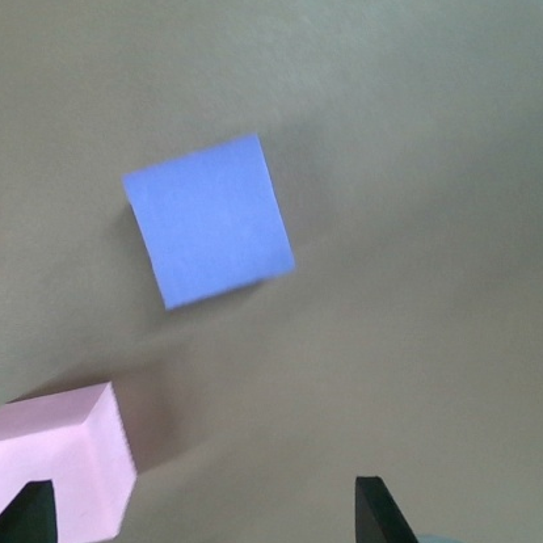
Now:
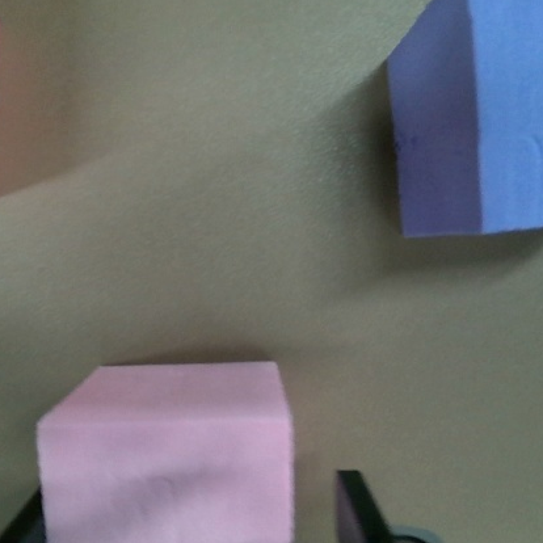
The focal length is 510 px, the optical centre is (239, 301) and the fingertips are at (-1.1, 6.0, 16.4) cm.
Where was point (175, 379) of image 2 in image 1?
[44, 406]
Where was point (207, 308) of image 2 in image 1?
[65, 356]
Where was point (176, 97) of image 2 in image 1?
[20, 232]
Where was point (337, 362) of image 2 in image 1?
[148, 373]
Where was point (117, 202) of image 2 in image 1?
out of view
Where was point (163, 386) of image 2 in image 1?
[35, 412]
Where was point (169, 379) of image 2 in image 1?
[41, 406]
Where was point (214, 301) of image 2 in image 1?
[68, 350]
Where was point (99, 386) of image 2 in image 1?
out of view
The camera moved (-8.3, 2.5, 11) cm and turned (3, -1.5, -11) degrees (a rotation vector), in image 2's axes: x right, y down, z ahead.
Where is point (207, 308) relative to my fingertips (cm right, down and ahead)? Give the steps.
In image 1: (65, 356)
Lens distortion: small
Without the rotation = (65, 356) rotated by (-3, 1.5, 11) degrees = (69, 349)
Shift in x = 69 - 207 = -138 px
Pixels from centre = 69 - 239 = -170 px
Depth = (focal length · move right - pixels from centre · move ahead) / shift = (510 · (-8.3) - (-170) · 11) / (-138) = (-4233 - (-1870)) / (-138) = -2363 / (-138) = 17.1 cm
Right of the camera = (x - centre x) · depth / focal length = (207 - 239) · 17.1 / 510 = -1.1 cm
Down from the camera = (y - centre y) · depth / focal length = (308 - 301) · 17.1 / 510 = 0.2 cm
From the fingertips = (right, down, depth) - fingertips = (-1.1, 0.2, 17.1) - (-1.1, 6.0, 16.4) = (0.0, -5.8, 0.7) cm
Between the fingers? no
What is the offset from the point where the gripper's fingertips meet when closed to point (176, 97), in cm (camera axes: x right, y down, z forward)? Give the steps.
In image 1: (20, 232)
Lens distortion: small
Without the rotation = (20, 232) rotated by (-3, 1.5, 11) degrees = (51, 221)
Shift in x = 51 - 176 = -125 px
Pixels from centre = 51 - 239 = -188 px
Depth = (focal length · move right - pixels from centre · move ahead) / shift = (510 · (-8.3) - (-188) · 11) / (-125) = (-4233 - (-2068)) / (-125) = -2165 / (-125) = 17.3 cm
Right of the camera = (x - centre x) · depth / focal length = (176 - 239) · 17.3 / 510 = -2.1 cm
Down from the camera = (y - centre y) · depth / focal length = (97 - 301) · 17.3 / 510 = -6.9 cm
From the fingertips = (right, down, depth) - fingertips = (-2.1, -6.9, 17.3) - (-1.1, 6.0, 16.4) = (-1.0, -12.9, 0.9) cm
Between the fingers? no
